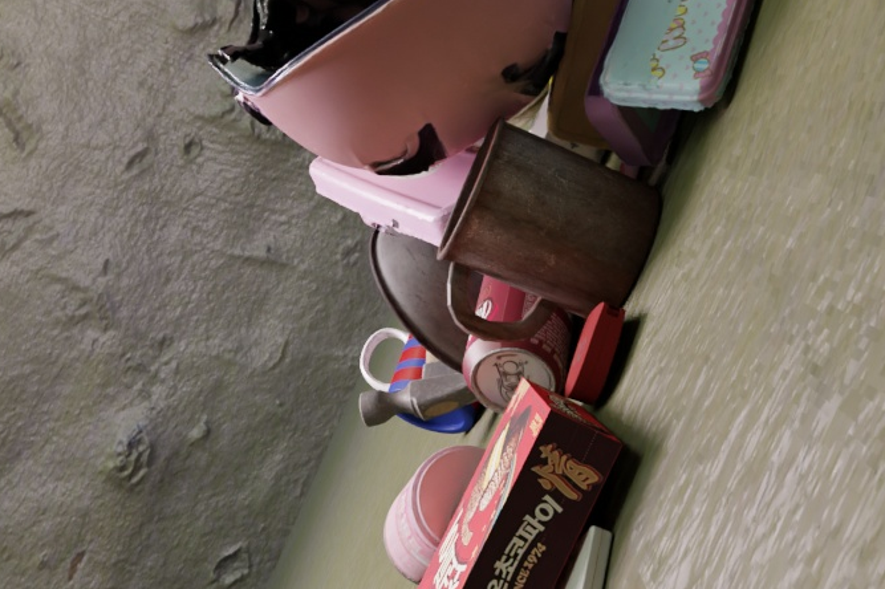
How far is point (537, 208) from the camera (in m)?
0.656
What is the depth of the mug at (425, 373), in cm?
101.7
